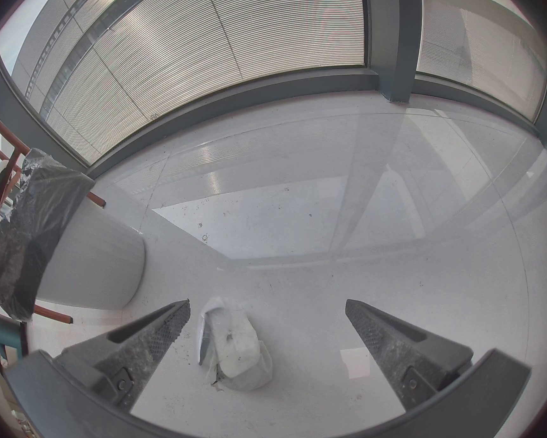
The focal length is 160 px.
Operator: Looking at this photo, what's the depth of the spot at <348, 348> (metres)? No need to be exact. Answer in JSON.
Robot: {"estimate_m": 0.14}
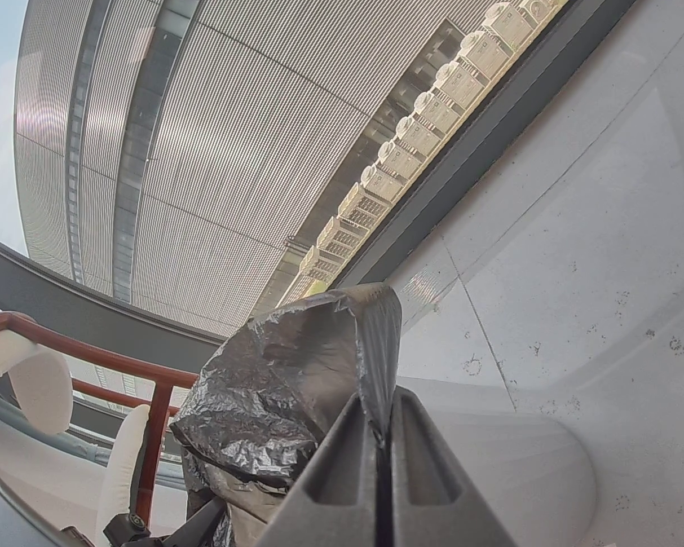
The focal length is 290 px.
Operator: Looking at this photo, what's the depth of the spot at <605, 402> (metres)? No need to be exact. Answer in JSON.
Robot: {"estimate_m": 0.22}
